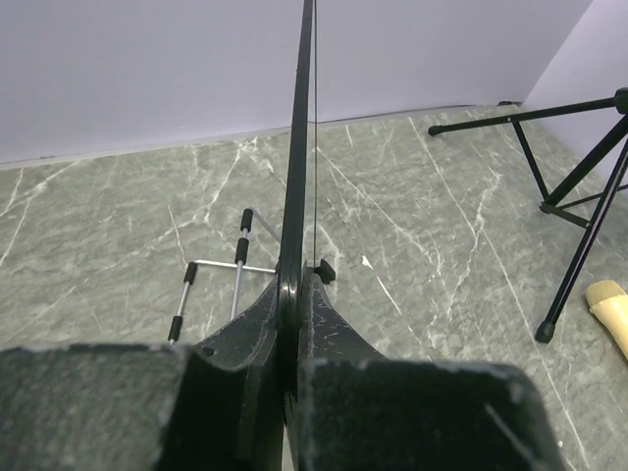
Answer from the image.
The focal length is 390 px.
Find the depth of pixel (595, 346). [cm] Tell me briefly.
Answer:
Around 50.5 centimeters.
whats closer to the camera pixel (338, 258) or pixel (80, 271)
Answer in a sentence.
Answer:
That's pixel (80, 271).
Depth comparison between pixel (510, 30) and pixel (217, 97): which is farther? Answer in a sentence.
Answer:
Pixel (510, 30) is farther.
